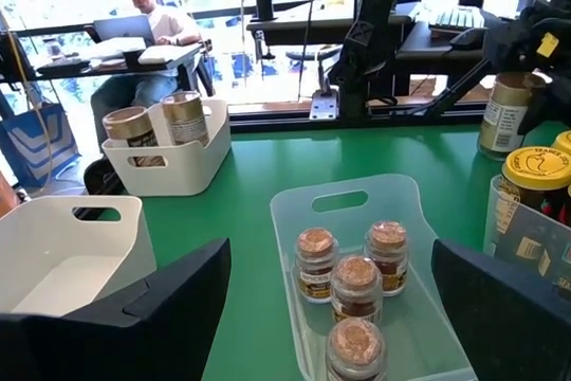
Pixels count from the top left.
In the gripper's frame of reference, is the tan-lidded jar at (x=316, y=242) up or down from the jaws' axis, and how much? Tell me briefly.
It's 0.080 m down in the gripper's frame.
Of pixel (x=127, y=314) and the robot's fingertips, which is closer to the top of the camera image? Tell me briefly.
The robot's fingertips are closer to the top edge than pixel (x=127, y=314).
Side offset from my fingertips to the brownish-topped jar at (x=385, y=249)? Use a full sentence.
Lining my fingers up with the brownish-topped jar at (x=385, y=249) takes a sideways move of 0.068 m to the right.
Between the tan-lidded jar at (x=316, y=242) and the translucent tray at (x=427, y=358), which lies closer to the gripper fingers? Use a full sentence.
Comparing the tan-lidded jar at (x=316, y=242) with the translucent tray at (x=427, y=358), the fingertips are nearer to the tan-lidded jar.
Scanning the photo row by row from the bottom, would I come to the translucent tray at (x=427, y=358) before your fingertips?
Yes.
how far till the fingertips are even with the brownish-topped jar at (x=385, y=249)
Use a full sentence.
The fingertips would draw level with the brownish-topped jar at (x=385, y=249) after a forward move of 0.156 m.
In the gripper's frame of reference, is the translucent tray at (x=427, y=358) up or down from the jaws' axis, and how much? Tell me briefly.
It's 0.155 m down.
